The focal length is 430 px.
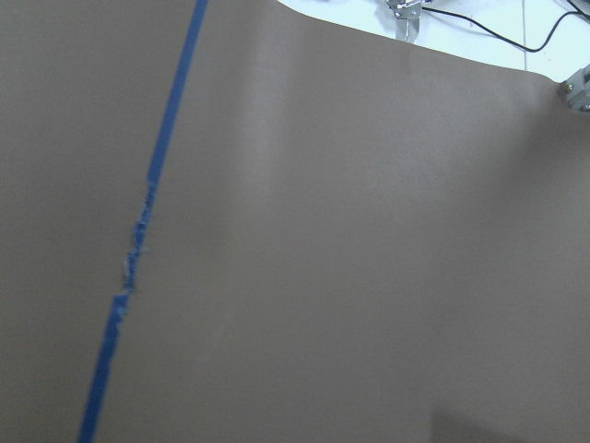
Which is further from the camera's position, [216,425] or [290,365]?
[290,365]

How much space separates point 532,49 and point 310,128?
0.411m

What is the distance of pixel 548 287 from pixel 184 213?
30.8cm

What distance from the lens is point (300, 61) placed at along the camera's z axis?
391 mm

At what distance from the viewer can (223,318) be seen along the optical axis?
31.1 cm

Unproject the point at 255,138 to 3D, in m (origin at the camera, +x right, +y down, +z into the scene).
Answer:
(-0.033, -0.071, 0.360)

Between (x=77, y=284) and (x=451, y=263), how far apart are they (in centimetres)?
28.7

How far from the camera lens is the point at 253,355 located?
0.306 m

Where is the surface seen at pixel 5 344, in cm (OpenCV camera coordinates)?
(-19.1, 7.9, 28.1)

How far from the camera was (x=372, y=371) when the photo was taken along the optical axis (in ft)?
1.039

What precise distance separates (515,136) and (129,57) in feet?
1.171

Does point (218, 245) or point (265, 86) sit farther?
point (265, 86)

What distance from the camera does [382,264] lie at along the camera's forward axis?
34.4 centimetres

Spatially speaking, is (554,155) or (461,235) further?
(554,155)

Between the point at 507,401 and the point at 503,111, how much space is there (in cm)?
26.3

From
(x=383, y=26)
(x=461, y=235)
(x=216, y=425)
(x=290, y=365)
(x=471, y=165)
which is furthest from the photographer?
(x=383, y=26)

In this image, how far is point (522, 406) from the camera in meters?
0.326

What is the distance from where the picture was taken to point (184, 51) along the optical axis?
37.3cm

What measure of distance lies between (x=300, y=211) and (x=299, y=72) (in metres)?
0.133

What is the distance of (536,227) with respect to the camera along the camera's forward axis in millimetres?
379

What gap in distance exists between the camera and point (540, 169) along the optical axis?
0.400m

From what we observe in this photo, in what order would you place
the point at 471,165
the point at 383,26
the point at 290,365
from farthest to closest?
1. the point at 383,26
2. the point at 471,165
3. the point at 290,365

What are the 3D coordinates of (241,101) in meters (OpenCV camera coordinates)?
(-0.047, -0.105, 0.368)
